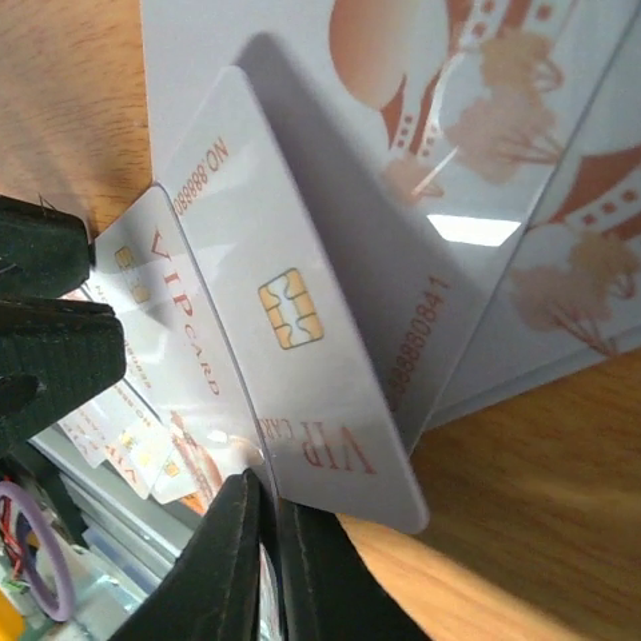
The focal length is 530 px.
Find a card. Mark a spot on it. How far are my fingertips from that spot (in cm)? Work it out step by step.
Where the fingertips would meet: pixel (270, 502), depth ≈ 9.5 cm
Card: pixel (334, 448), depth ≈ 6.8 cm
Forward = object depth - fingertip depth = 6.8 - 9.5 = -2.7 cm
Right of the fingertips ≈ 0.8 cm
Down from the fingertips ≈ -1.7 cm
Straight-line distance = sqrt(forward^2 + right^2 + down^2) = sqrt((-2.7)^2 + 0.8^2 + (-1.7)^2) = 3.3 cm
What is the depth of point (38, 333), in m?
0.080
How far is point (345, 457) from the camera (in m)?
0.067
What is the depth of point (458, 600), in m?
0.090
